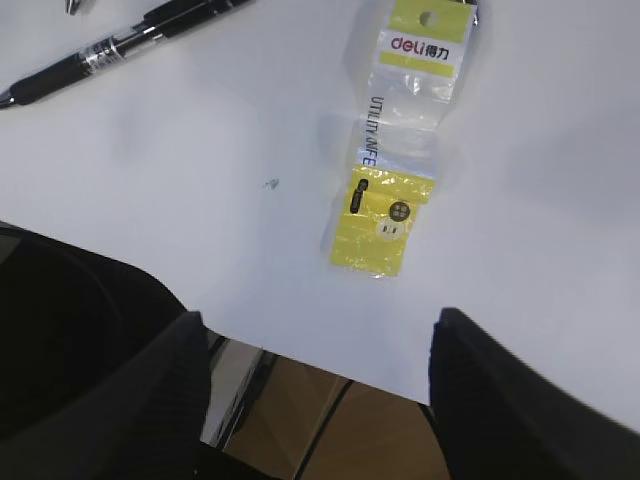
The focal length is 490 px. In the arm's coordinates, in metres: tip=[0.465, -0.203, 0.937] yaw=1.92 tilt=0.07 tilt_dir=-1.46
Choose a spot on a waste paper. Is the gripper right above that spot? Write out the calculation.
Waste paper: pixel (392, 190)
Going straight down, the gripper lands at: (330, 159)
Error right in the image ≈ 0.030 m
Error up in the image ≈ -0.008 m
Image right, in the arm's axes = (cos(yaw), sin(yaw)) = (cos(1.92), sin(1.92)) = (-0.342, 0.940)
Image up, in the arm's axes = (-sin(yaw), cos(yaw)) = (-0.940, -0.342)
Move = error right × image right + error up × image up = 0.030 × (-0.342, 0.940) + (-0.008) × (-0.940, -0.342) = (-0.003, 0.031) m
Goal = tip + move = (0.465, -0.203) + (-0.003, 0.031) = (0.462, -0.172) m
Distance to move = √((-0.003)² + 0.031²) = 0.031 m
Lined up (within 0.02 m)? 0.031 ≥ 0.02, so no
